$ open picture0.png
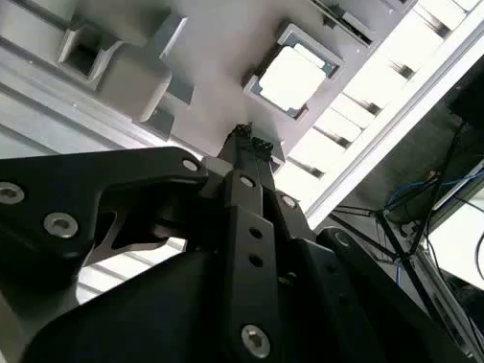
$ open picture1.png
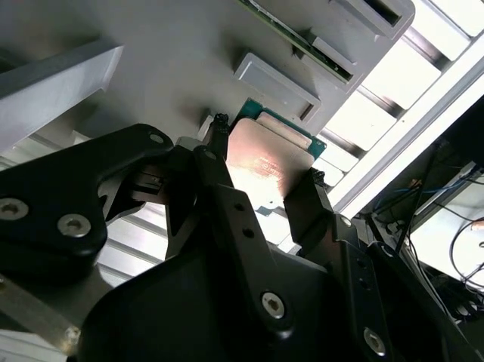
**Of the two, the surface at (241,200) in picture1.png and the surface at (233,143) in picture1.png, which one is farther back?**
The surface at (233,143) in picture1.png.

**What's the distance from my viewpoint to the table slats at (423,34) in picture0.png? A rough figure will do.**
Its depth is about 32 cm.

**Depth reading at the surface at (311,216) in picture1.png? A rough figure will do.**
I'd say 13 cm.

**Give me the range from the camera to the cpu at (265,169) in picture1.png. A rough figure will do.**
That's 15 cm.

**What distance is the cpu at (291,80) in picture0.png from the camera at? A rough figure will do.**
Roughly 31 cm from the viewpoint.

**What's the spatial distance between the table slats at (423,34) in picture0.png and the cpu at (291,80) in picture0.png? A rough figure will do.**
Close to 12 cm.

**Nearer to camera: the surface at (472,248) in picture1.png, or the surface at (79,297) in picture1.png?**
The surface at (79,297) in picture1.png.

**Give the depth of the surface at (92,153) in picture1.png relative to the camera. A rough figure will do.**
About 8 cm from the camera.

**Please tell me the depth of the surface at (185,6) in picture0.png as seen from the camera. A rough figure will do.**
29 cm.

